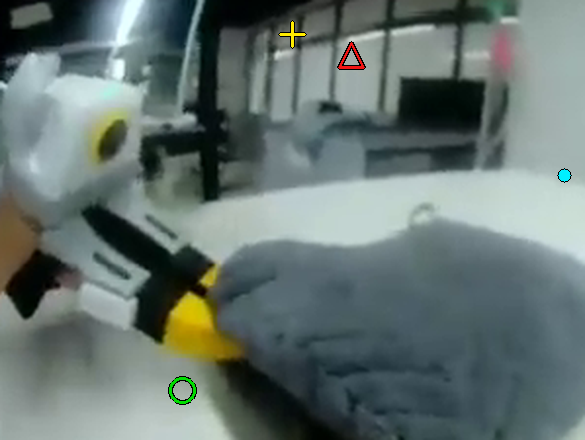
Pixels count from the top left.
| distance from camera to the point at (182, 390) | 0.2 m |
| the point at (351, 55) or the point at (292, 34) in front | The point at (351, 55) |
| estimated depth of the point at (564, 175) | 2.3 m |
